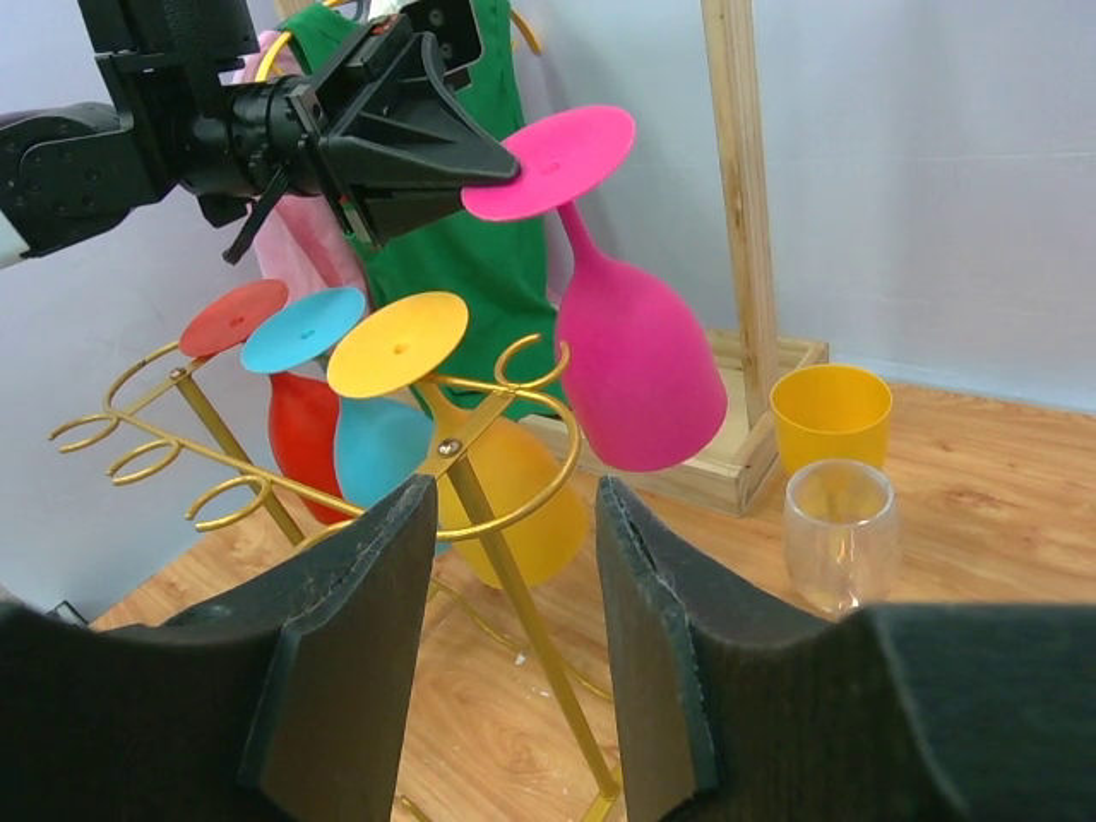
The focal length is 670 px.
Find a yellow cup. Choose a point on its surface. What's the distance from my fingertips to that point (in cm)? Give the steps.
Where the fingertips would meet: at (513, 494), depth ≈ 14.9 cm
Yellow cup: at (831, 410), depth ≈ 52.1 cm
Ahead = object depth − fingertip depth = 52.1 − 14.9 = 37.2 cm
Right of the fingertips ≈ 23.3 cm
Down from the fingertips ≈ -1.7 cm
Total distance = √(ahead² + right² + down²) = √(37.2² + 23.3² + (-1.7)²) = 43.9 cm
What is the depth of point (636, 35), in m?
0.717
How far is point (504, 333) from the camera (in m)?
0.851
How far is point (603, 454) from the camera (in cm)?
36.2
